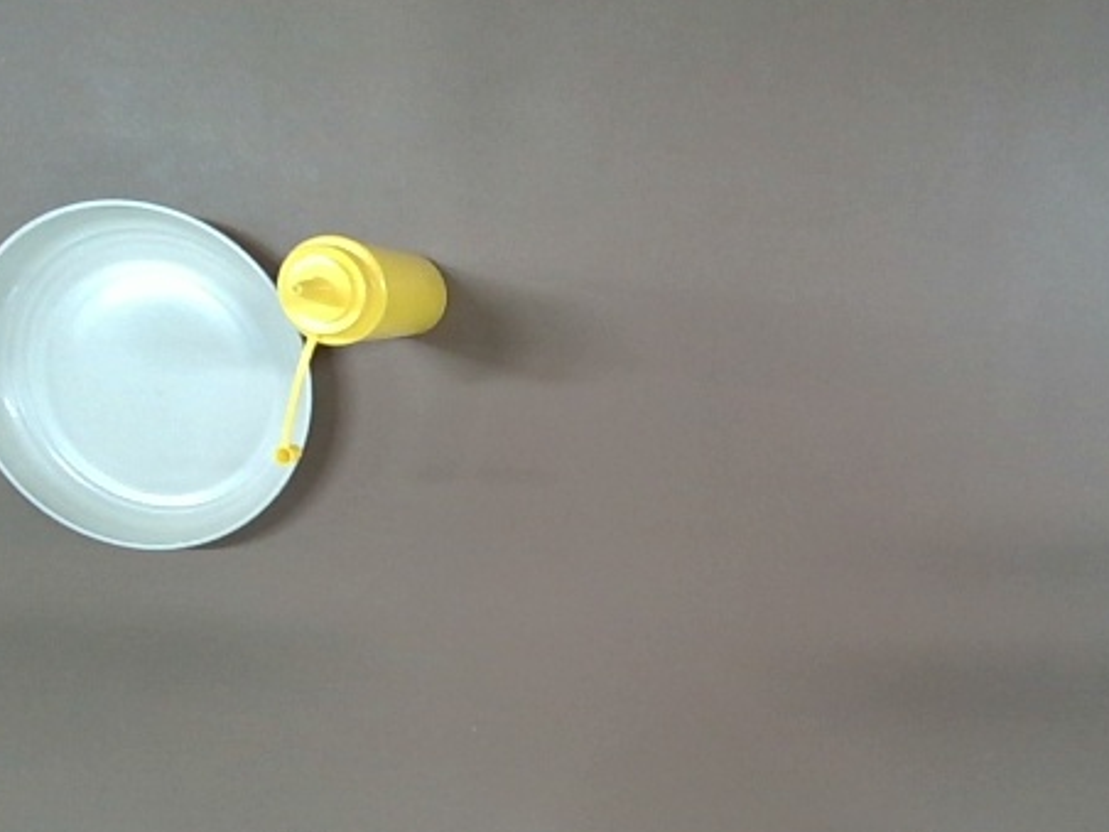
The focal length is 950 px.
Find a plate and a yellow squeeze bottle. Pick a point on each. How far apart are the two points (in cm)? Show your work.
Plate: pixel (128, 349), depth ≈ 55.4 cm
Yellow squeeze bottle: pixel (347, 293), depth ≈ 40.6 cm
Offset in the image plane ≈ 18.1 cm
Depth offset = 55.4 - 40.6 = 14.8 cm
Straight-line distance = sqrt(offset in the image plane^2 + depth offset^2) = sqrt(18.1^2 + 14.8^2) = 23.4 cm
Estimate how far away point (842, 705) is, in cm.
60.8
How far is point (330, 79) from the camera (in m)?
0.53
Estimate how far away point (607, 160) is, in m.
0.54
